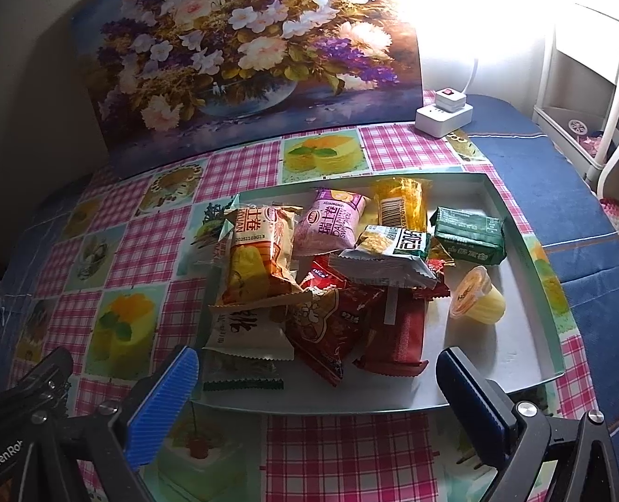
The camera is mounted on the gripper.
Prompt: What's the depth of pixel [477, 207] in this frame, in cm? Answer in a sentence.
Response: The distance between the lens and pixel [477, 207] is 28.3 centimetres.

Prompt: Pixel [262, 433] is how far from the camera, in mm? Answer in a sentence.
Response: Pixel [262, 433] has a depth from the camera of 187 millimetres.

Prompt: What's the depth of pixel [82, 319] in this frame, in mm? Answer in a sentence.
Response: Measured from the camera, pixel [82, 319] is 292 millimetres away.

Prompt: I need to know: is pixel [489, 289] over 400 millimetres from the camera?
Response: No

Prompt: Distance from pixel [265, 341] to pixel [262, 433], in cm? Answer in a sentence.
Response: The distance of pixel [262, 433] from pixel [265, 341] is about 7.6 centimetres.

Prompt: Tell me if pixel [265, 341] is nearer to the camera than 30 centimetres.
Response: Yes

